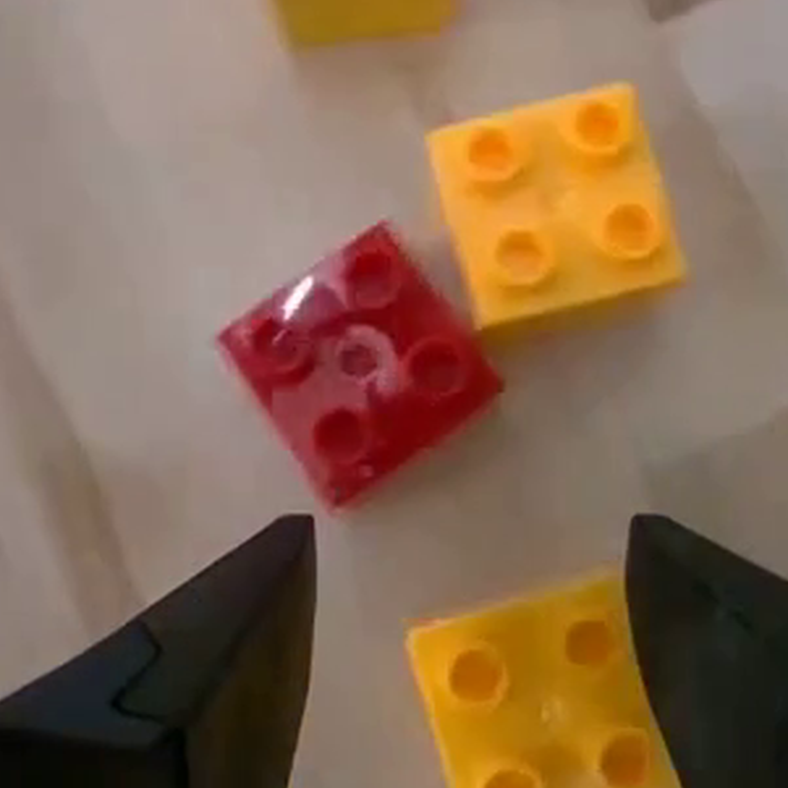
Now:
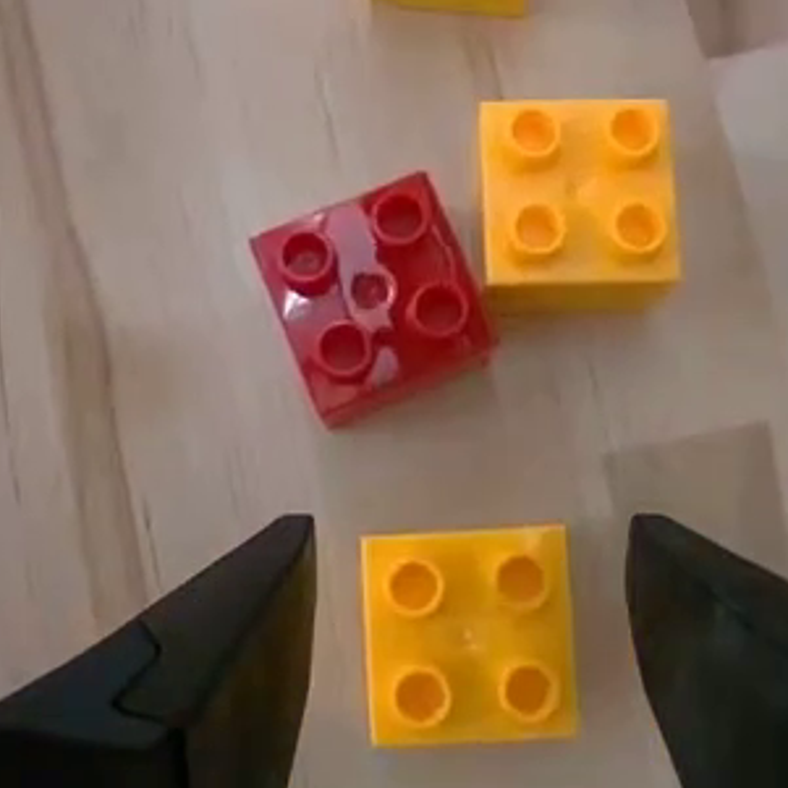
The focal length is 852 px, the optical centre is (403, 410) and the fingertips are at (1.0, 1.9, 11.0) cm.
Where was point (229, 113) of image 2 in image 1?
[166, 204]
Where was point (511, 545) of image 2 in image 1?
[573, 608]
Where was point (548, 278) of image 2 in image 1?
[545, 307]
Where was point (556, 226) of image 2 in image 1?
[541, 249]
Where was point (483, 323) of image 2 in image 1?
[485, 370]
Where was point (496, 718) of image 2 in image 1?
out of view
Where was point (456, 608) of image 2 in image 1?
[527, 690]
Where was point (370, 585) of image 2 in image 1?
[429, 682]
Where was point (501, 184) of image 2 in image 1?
[470, 217]
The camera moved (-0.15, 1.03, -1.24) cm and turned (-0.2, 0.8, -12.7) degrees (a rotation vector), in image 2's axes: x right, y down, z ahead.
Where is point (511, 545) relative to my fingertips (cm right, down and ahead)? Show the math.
Same point in image 1: (573, 608)
Lens distortion: small
Corrected for the turn = (573, 608) rotated by (0.2, -0.8, 12.7) degrees = (513, 636)
Parallax in y = 636 - 545 = 91 px
Pixels from centre = 636 - 410 = 226 px
Depth = (focal length * move down - pixels from centre * move ahead) / parallax = (852 * 1.03 - 226 * (-1.24)) / 91 = (877.56 - (-280.24)) / 91 = 1157.8 / 91 = 12.7 cm
Right of the camera = (x - centre x) * depth / focal length = (511 - 403) * 12.7 / 852 = 1.6 cm
Down from the camera = (y - centre y) * depth / focal length = (545 - 410) * 12.7 / 852 = 2.0 cm
From the fingertips = (right, down, depth) - fingertips = (1.6, 2.0, 12.7) - (1.0, 1.9, 11.0) = (0.6, 0.1, 1.7) cm
Between the fingers? no
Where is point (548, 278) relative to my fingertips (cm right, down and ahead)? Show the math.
Same point in image 1: (545, 307)
Lens distortion: small
Corrected for the turn = (545, 307) rotated by (0.2, -0.8, 12.7) degrees = (552, 337)
Parallax in y = 337 - 278 = 59 px
Pixels from centre = 337 - 410 = -73 px
Depth = (focal length * move down - pixels from centre * move ahead) / parallax = (852 * 1.03 - (-73) * (-1.24)) / 59 = (877.56 - 90.52) / 59 = 787.04 / 59 = 13.3 cm
Right of the camera = (x - centre x) * depth / focal length = (548 - 403) * 13.3 / 852 = 2.3 cm
Down from the camera = (y - centre y) * depth / focal length = (278 - 410) * 13.3 / 852 = -2.1 cm
From the fingertips = (right, down, depth) - fingertips = (2.3, -2.1, 13.3) - (1.0, 1.9, 11.0) = (1.3, -4.0, 2.3) cm
Between the fingers? no
